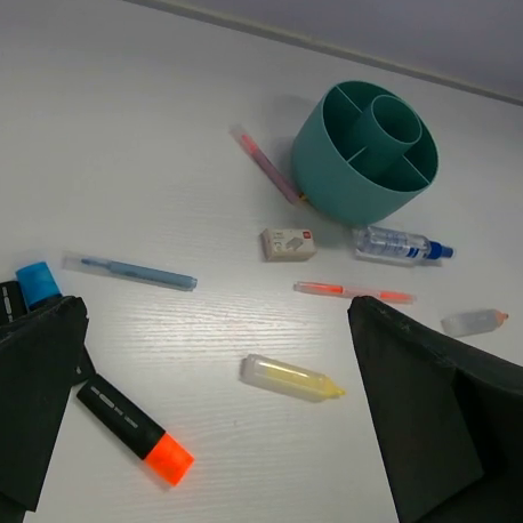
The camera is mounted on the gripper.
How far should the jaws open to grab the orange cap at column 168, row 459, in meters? 0.03 meters
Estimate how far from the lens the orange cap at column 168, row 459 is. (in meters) 0.34 meters
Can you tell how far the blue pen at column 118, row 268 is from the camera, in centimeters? 40 centimeters
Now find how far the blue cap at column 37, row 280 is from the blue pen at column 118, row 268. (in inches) 3 inches
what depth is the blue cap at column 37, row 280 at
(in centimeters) 36 centimeters
